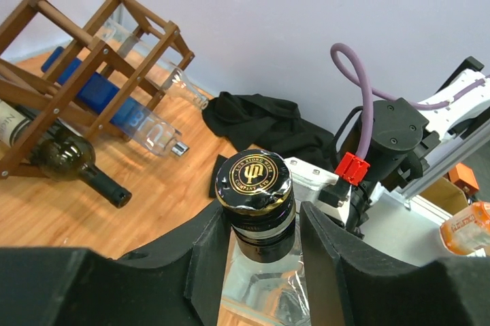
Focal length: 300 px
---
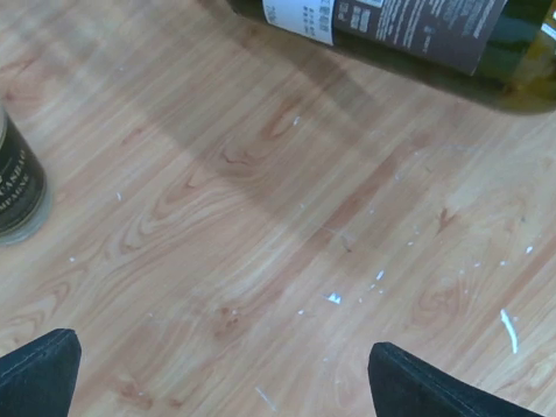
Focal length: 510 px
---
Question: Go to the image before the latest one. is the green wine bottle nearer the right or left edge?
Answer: left

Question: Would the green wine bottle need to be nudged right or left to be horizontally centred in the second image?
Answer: left

